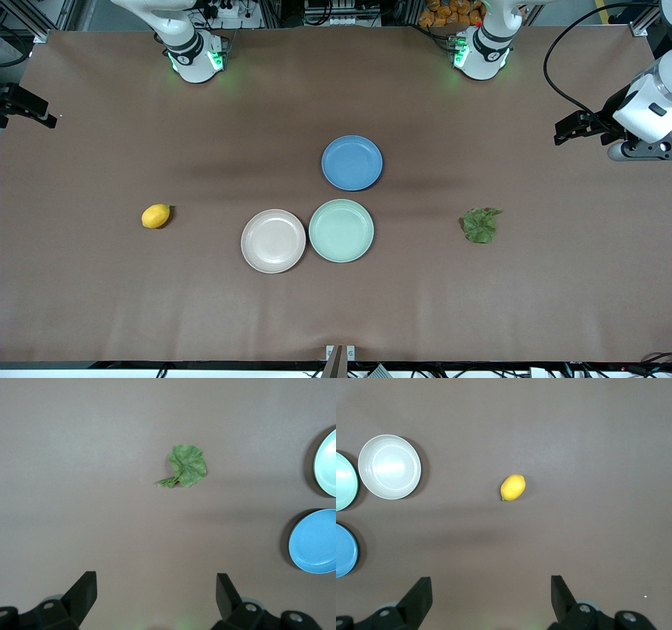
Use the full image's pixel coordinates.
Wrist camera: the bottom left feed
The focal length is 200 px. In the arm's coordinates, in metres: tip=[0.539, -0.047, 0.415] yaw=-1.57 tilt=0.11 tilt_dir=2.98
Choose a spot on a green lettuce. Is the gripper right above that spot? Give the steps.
Green lettuce: at (185, 467)
Going straight down, the gripper lands at: (168, 499)
Offset right in the image ≈ 0.047 m
Offset up in the image ≈ 0.088 m
Image right, in the arm's axes = (cos(yaw), sin(yaw)) = (cos(-1.57), sin(-1.57)) = (0.001, -1.000)
Image up, in the arm's axes = (-sin(yaw), cos(yaw)) = (1.000, 0.001)
Move = offset right × image right + offset up × image up = 0.047 × (0.001, -1.000) + 0.088 × (1.000, 0.001) = (0.088, -0.047) m
Goal = tip + move = (0.539, -0.047) + (0.088, -0.047) = (0.627, -0.094) m
Length of the move = √(0.088² + (-0.047)²) = 0.100 m
Lined up (within 0.02 m)? 0.100 ≥ 0.02, so no
